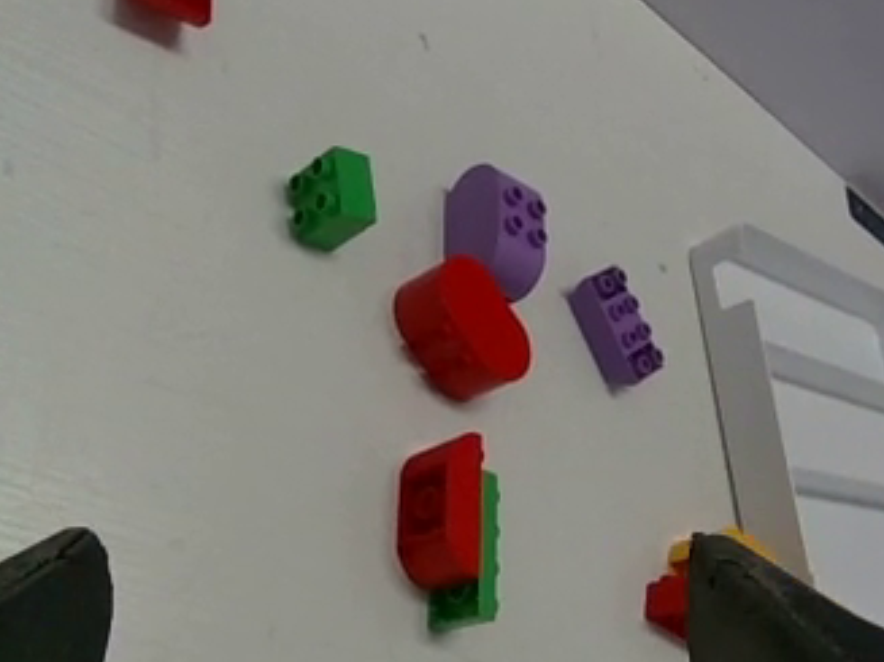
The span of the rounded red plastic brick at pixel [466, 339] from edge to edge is 5.1 cm.
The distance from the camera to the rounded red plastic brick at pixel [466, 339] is 46.5 cm.
